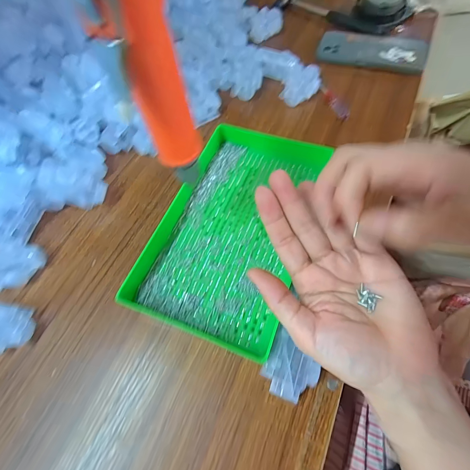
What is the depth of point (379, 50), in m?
0.455
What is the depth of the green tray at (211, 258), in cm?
31.0
